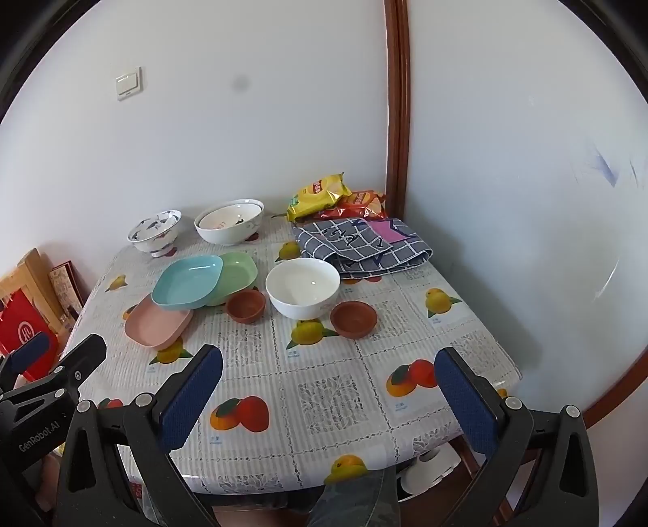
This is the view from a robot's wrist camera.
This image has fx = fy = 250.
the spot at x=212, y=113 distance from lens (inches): 21
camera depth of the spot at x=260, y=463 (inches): 9
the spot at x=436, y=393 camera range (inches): 12
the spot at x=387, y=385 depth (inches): 12
